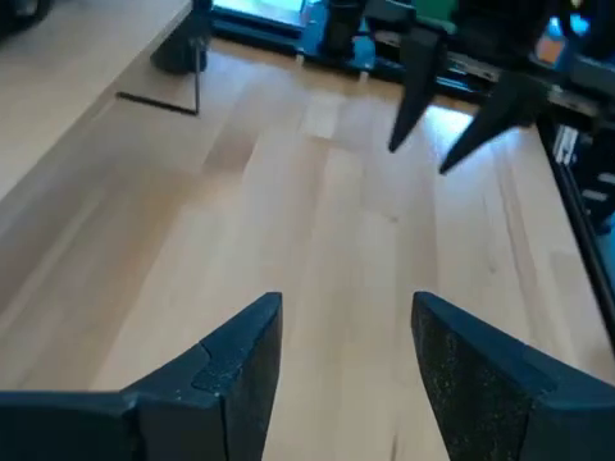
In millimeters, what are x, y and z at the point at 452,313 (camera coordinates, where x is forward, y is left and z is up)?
(91, -32, -18)

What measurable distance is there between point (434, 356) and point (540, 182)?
23.18 inches

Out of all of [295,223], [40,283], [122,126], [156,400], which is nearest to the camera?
[156,400]

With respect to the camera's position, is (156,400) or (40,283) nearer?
(156,400)

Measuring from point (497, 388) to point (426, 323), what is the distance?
2.9 cm

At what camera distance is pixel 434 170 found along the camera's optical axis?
0.558 m

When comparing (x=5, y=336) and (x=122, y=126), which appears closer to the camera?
(x=5, y=336)

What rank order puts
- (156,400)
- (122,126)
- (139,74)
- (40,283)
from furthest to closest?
(139,74), (122,126), (40,283), (156,400)

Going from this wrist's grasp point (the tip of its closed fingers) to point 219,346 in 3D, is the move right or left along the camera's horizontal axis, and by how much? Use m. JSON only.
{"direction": "left", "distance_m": 0.025}

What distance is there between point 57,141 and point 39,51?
0.110 m

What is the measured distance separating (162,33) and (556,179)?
55.4 centimetres

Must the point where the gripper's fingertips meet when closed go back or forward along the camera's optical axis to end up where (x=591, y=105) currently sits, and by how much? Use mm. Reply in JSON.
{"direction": "forward", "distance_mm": 160}

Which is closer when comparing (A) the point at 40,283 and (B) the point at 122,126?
(A) the point at 40,283

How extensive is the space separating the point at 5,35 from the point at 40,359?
24.6 centimetres

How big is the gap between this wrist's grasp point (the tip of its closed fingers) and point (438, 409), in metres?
0.033

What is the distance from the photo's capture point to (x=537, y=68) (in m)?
0.281

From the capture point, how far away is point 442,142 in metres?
0.605

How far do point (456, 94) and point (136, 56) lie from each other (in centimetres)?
52.3

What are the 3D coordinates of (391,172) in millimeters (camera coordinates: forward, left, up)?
(540, -109, 75)

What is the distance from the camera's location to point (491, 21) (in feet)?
0.931

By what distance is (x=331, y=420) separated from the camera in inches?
12.85

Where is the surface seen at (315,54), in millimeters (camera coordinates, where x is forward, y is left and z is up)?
(664, -13, 281)

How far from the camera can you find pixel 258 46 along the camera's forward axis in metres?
0.679

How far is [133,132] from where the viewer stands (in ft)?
1.642

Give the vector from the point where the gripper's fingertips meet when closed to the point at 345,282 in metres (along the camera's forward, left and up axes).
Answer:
(0.306, -0.028, -0.032)

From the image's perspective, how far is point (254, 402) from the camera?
7.4 centimetres

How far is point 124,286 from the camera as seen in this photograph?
1.211 feet
